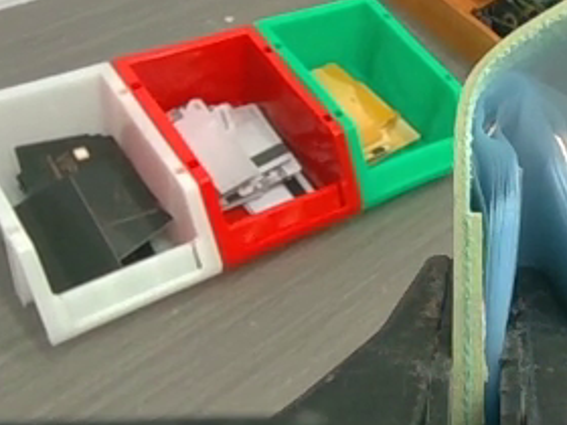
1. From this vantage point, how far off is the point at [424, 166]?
72.4 centimeters
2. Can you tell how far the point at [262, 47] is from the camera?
73.3 centimeters
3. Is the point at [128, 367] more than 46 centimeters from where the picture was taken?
Yes
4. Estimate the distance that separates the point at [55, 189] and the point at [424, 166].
27.8 centimeters
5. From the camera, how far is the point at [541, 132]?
12.1 centimeters
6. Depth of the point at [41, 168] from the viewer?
69.3 centimeters
